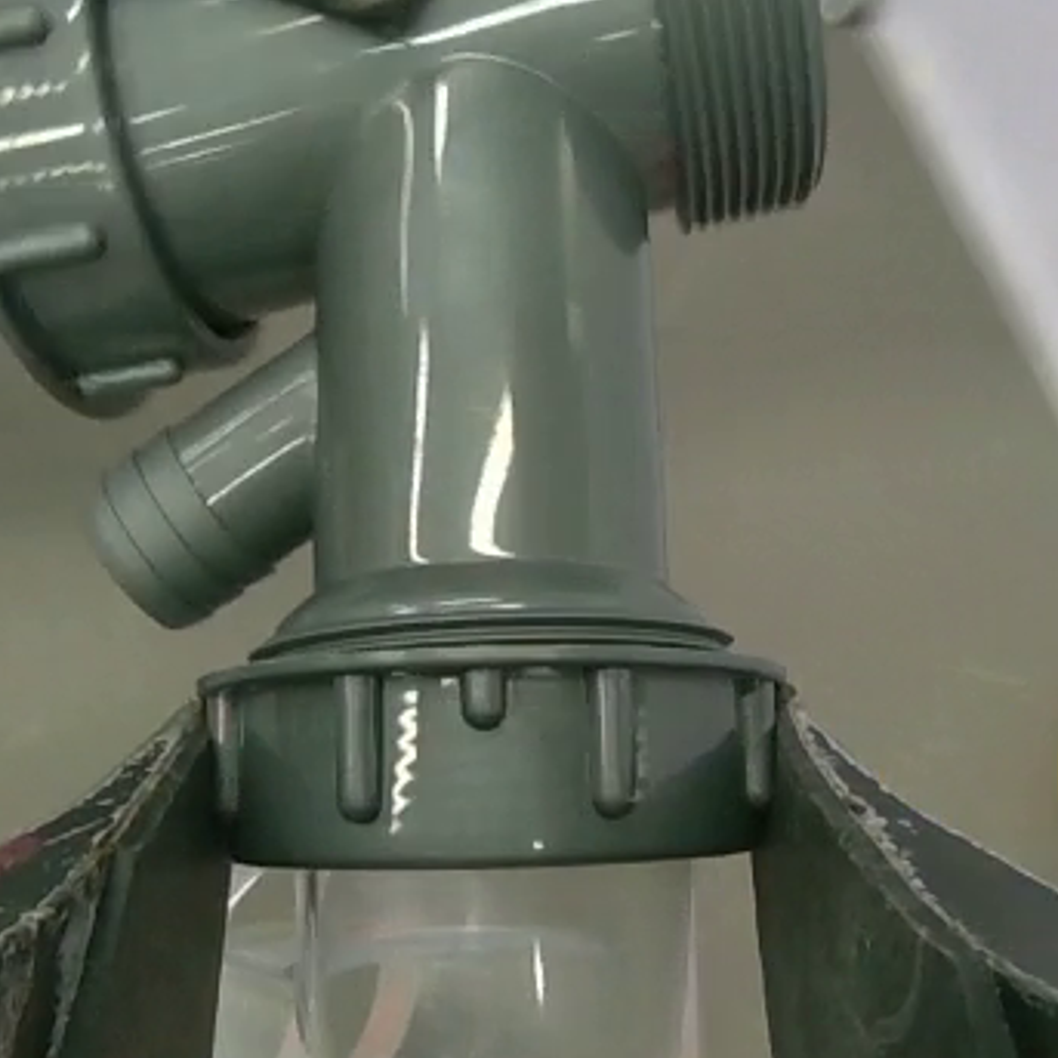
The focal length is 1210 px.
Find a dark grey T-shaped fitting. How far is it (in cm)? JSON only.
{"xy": [180, 155], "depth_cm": 13.9}
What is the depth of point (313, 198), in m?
0.142
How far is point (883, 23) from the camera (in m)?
0.897
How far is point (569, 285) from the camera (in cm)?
13.5
